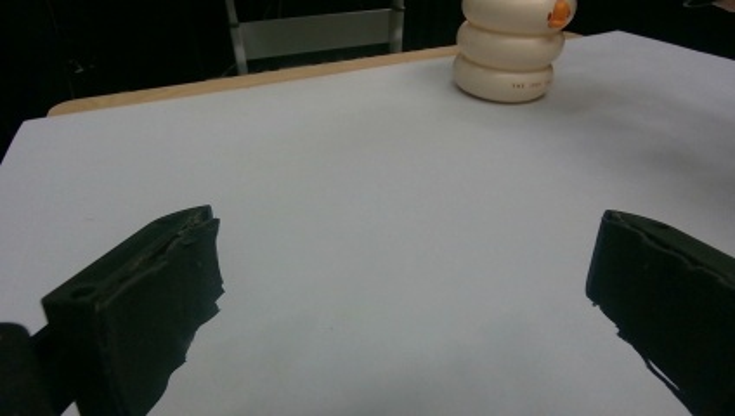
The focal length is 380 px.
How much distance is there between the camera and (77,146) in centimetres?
30.6

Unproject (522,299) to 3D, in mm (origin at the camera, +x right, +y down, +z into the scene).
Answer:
(80, 47, 193)

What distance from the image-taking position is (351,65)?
0.53 metres

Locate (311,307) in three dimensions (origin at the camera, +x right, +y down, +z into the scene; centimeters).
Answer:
(-2.8, 4.9, 18.7)

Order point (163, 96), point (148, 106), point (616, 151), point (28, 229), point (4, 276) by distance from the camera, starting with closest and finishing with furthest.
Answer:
point (4, 276) < point (28, 229) < point (616, 151) < point (148, 106) < point (163, 96)

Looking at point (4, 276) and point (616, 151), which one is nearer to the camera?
point (4, 276)

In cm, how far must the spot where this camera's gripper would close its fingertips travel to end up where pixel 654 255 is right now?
6.2

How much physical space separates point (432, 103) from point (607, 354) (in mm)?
275

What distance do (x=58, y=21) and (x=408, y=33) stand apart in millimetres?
1542

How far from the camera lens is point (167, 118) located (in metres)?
0.35

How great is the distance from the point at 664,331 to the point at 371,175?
0.713 feet

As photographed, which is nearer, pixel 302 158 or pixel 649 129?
pixel 302 158

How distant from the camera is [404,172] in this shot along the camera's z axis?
0.923 ft

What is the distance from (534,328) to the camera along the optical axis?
0.18 m

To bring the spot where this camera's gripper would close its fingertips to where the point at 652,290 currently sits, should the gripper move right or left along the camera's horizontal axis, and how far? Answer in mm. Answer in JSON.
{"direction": "right", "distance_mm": 47}

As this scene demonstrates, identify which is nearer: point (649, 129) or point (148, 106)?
point (649, 129)

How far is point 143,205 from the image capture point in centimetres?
24.8

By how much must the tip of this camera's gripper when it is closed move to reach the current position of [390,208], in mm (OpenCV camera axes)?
(6, -7, 134)

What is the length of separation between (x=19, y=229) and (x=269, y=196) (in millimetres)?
150

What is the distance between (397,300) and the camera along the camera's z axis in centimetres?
19.1

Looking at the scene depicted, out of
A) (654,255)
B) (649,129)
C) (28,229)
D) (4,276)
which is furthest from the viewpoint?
(649,129)

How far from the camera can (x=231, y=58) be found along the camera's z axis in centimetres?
166.3

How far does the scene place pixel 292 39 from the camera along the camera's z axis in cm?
169.0

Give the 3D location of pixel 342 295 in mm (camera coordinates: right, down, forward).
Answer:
(-13, 45, 193)

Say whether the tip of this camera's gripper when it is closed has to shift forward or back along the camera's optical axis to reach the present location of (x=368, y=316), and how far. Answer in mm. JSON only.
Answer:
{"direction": "forward", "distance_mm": 70}

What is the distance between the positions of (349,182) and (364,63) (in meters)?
0.32

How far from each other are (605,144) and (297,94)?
0.964ft
